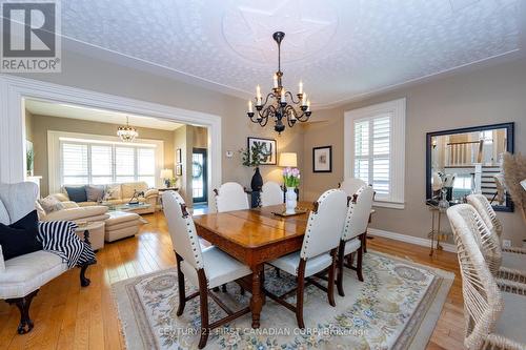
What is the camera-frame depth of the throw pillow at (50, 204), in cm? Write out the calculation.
Opposite edges: (40, 208), (62, 202)
Physical span across the line of sight ≈ 32.5 cm
Span in the image = √((62 − 40)² + (208 − 202)²) = 23 px
Focal length ≈ 210 px
Depth = focal length × physical span ÷ span in the image = 210 × 32.5 ÷ 23 = 296.7 cm
